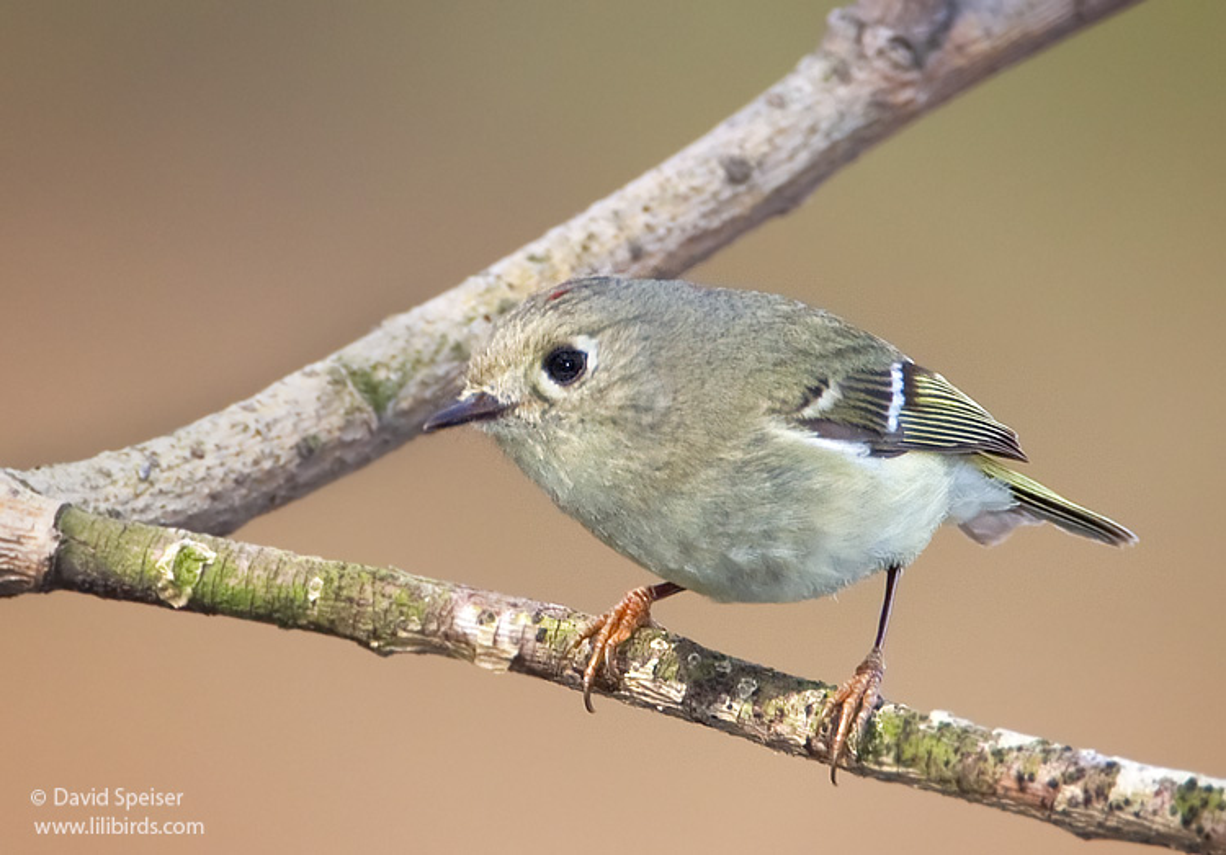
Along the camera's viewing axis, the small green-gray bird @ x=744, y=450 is 25 cm out.
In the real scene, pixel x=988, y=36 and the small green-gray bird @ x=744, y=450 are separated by 13 cm, point to point.
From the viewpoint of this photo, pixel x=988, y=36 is 34 cm away.
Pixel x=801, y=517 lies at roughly 25 cm from the camera.
